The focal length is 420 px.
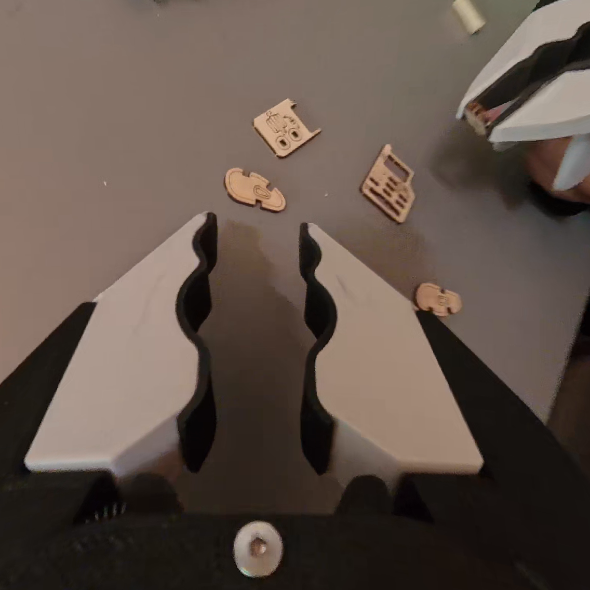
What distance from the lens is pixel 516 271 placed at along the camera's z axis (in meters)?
0.25

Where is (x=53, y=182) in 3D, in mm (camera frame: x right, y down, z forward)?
(-87, -40, 142)

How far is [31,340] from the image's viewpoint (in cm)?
12.9

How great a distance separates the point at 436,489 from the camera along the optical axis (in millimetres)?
64

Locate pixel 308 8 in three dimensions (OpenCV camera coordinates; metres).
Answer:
(0.007, -0.159, 0.222)

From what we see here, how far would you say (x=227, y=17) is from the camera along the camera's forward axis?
7.64 inches

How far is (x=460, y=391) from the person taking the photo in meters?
0.08

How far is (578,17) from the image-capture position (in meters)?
0.16

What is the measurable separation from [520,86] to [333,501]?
169mm

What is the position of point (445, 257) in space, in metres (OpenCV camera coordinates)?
(0.079, -0.021, 0.227)

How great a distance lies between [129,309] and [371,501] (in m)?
0.06

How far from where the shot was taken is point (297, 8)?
0.713 ft

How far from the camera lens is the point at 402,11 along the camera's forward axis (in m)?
0.26

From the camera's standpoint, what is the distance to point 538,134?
0.468 ft
